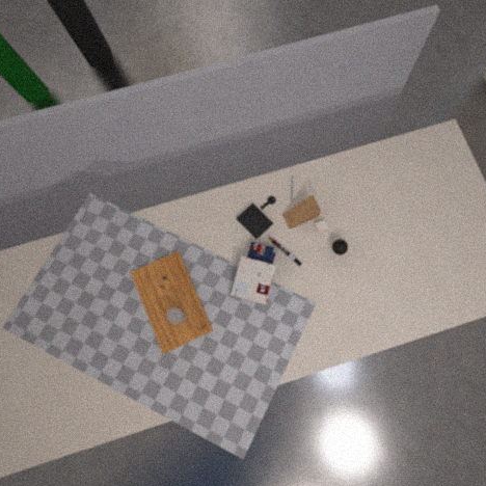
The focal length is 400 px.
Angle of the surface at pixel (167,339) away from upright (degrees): 89
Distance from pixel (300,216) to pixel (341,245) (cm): 12.8
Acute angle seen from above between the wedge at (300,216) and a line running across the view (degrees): 23
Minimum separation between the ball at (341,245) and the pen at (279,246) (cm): 8.3
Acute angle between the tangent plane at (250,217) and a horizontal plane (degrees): 1
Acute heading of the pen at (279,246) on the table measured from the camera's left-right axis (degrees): 43
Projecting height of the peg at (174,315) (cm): 5.3
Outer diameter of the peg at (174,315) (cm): 3.4
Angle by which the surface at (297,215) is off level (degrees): 30
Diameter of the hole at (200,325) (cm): 2.2
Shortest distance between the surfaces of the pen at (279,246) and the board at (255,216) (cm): 1.2
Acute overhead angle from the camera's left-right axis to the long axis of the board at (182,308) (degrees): 66
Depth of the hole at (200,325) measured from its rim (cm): 0.7
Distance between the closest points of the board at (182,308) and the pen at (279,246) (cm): 21.8
